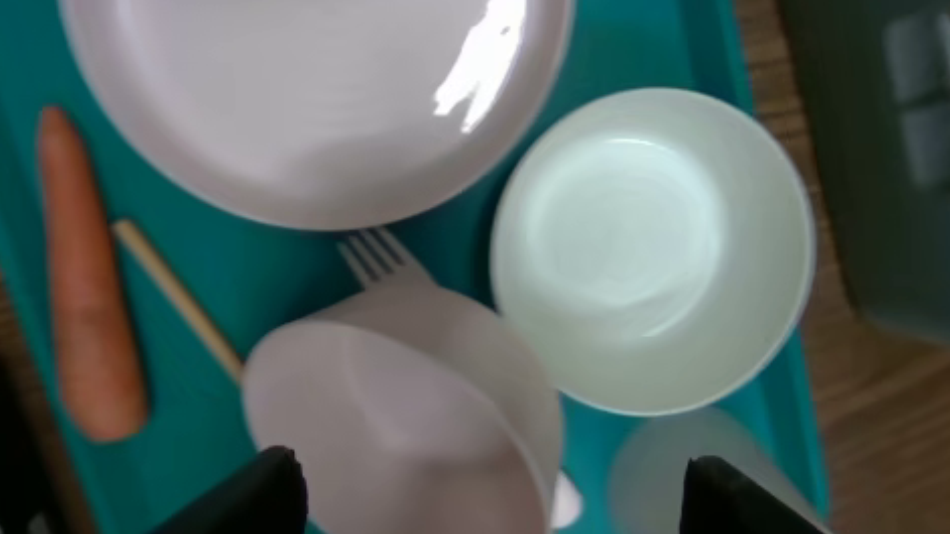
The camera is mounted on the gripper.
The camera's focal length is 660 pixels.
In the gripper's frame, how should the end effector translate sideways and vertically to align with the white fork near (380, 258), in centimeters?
Left by 4.8 centimeters, down by 5.1 centimeters.
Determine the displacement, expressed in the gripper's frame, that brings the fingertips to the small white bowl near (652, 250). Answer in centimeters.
Right by 6.8 centimeters, down by 5.3 centimeters, forward by 18.4 centimeters.
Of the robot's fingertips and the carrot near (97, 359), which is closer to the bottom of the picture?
The robot's fingertips.
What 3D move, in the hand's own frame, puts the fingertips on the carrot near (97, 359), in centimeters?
Left by 15.2 centimeters, down by 7.5 centimeters, forward by 13.4 centimeters.
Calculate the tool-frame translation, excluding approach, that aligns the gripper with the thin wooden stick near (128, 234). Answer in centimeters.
Left by 14.9 centimeters, down by 3.8 centimeters.
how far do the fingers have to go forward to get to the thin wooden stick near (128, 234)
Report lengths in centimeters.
16.8 centimeters.
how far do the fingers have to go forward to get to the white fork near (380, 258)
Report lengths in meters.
0.171 meters.
